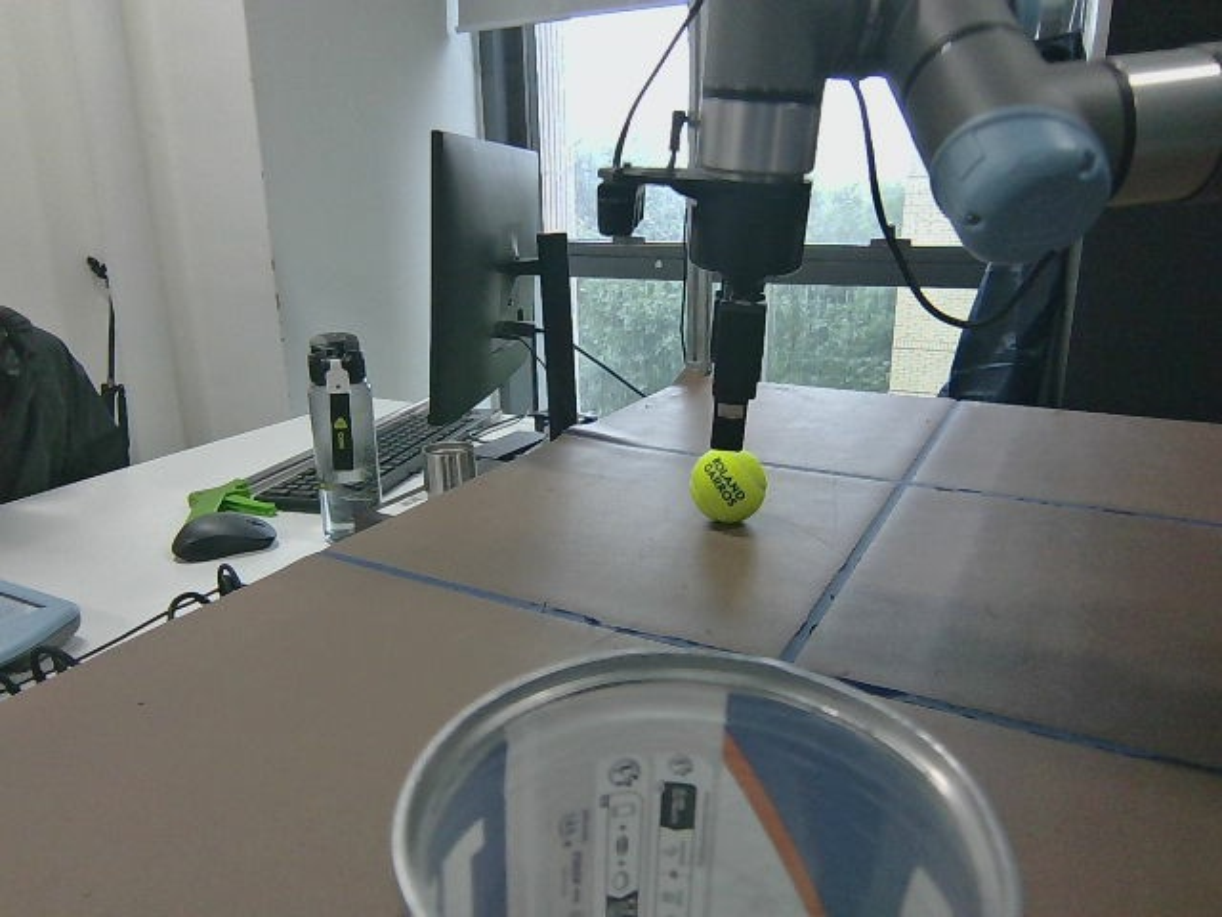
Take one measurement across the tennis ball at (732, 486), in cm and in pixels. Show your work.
Physical size ~ 6.6 cm
Endpoints: (690, 486), (766, 486)
Apparent size = 766 - 690 = 76 px
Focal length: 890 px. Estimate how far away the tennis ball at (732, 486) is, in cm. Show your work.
Depth = focal length * physical size / apparent size = 890 * 6.6 / 76 = 77.3 cm
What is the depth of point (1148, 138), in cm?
43.6
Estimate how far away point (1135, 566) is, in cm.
69.1
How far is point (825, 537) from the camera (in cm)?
75.8
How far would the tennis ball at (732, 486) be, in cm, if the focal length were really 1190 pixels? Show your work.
Depth = focal length * physical size / apparent size = 1190 * 6.6 / 76 = 103.3 cm
